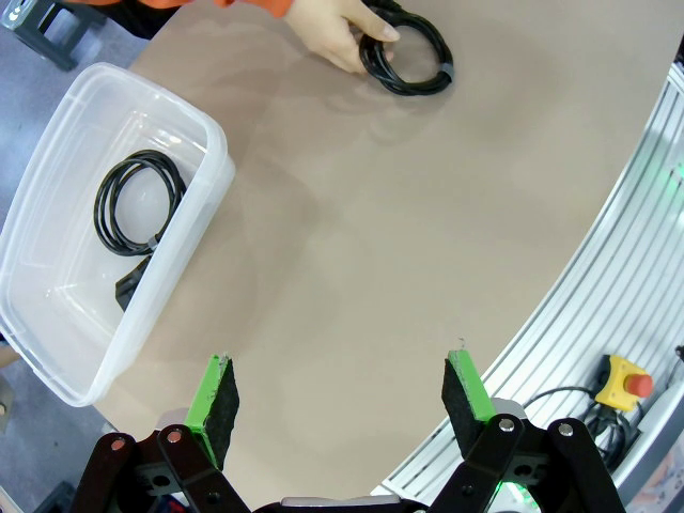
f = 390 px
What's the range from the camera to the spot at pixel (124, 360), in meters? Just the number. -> 0.374
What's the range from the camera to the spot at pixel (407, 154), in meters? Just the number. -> 0.411
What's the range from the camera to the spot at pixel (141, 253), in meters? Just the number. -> 0.391
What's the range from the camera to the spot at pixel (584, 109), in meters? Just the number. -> 0.396
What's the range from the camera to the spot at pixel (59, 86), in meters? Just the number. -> 1.352
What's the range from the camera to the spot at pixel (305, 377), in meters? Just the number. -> 0.425
